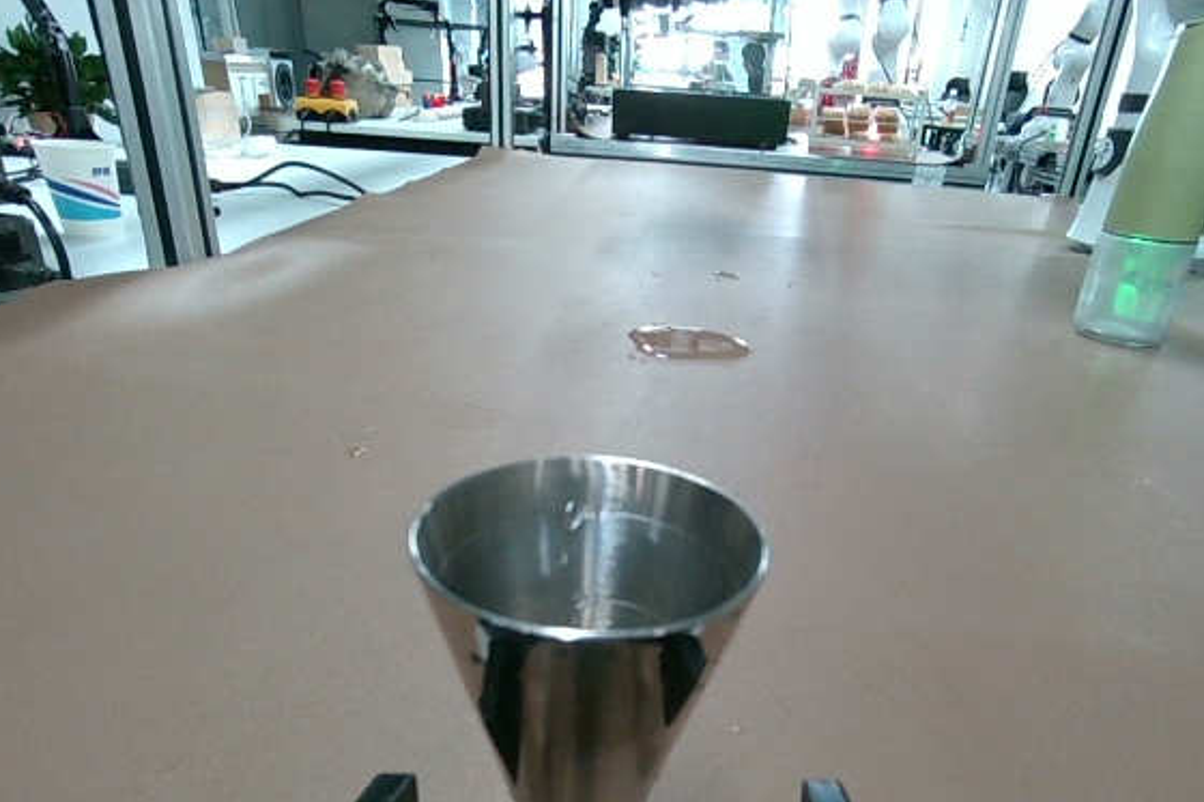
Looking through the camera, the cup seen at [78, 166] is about 795 mm away.
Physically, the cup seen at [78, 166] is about 86 mm in length.
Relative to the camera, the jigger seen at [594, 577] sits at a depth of 132 mm.
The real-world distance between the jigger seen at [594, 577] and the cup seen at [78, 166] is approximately 930 mm.
